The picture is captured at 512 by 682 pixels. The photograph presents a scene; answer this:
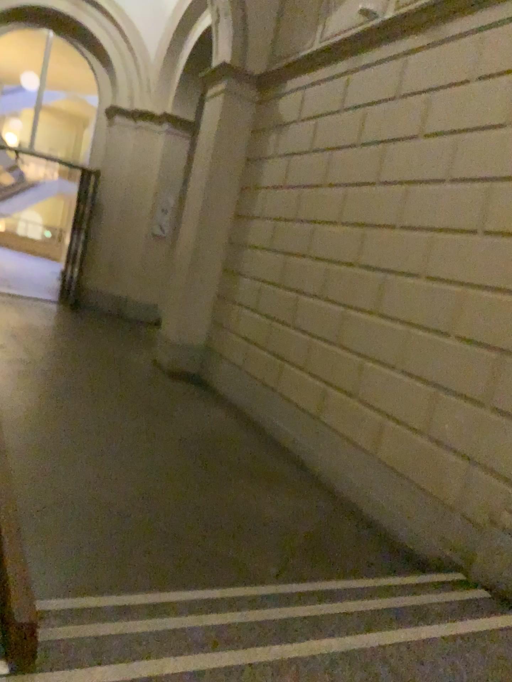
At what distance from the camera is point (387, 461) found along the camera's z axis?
11.0 feet

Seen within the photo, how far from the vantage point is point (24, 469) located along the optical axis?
120 inches

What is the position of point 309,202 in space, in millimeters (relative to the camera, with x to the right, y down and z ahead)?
(428, -1035, 4523)

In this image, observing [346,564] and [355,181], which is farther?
[355,181]

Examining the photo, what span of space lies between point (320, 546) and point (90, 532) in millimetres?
1158

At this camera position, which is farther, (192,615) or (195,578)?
(195,578)

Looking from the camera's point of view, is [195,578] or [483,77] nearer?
[195,578]

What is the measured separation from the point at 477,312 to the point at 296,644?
1.94 meters

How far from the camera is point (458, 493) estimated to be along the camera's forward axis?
2.84 meters

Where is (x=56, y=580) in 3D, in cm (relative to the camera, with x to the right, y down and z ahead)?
(-75, 93, 215)

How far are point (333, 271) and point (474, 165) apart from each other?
129 cm

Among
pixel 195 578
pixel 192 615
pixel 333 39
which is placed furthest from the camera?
pixel 333 39

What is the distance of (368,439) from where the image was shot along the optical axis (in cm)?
353

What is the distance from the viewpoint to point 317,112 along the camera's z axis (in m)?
4.59

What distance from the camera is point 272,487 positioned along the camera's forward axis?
3.61m

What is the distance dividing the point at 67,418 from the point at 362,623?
8.79 feet

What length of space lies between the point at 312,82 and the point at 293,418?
2747mm

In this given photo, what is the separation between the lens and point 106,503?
9.50 feet

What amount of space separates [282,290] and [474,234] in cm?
196

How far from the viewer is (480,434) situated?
2.78 m

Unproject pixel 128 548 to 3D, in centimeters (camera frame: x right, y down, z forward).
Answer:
(-56, 94, 251)

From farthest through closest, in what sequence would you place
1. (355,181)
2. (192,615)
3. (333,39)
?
1. (333,39)
2. (355,181)
3. (192,615)

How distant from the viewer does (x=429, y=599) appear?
2.11 m
